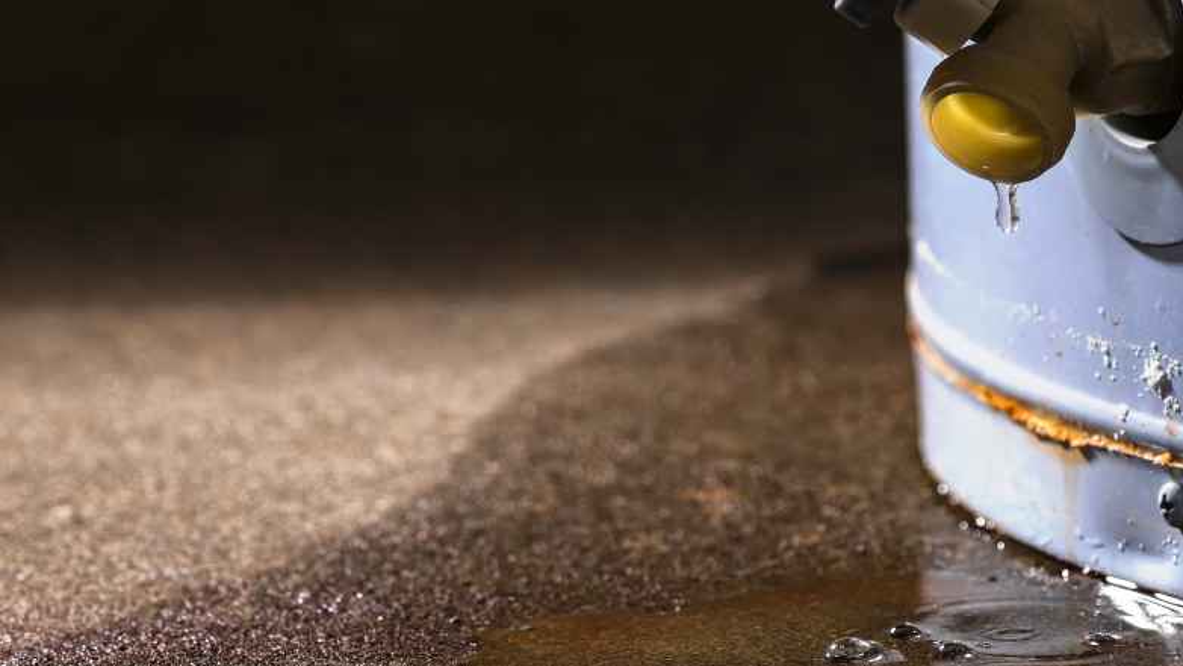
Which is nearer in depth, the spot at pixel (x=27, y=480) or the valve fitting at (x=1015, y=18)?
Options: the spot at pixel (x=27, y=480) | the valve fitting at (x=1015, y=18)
the valve fitting at (x=1015, y=18)
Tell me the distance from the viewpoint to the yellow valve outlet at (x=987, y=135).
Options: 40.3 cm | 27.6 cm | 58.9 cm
58.9 cm
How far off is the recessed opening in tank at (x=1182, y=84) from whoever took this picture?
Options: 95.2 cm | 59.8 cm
59.8 cm
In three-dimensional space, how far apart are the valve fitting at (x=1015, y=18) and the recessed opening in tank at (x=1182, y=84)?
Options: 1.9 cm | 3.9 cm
3.9 cm
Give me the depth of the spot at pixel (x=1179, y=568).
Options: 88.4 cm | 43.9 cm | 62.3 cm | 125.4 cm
62.3 cm
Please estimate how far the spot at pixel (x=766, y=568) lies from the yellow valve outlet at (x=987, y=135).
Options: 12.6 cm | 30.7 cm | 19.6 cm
12.6 cm
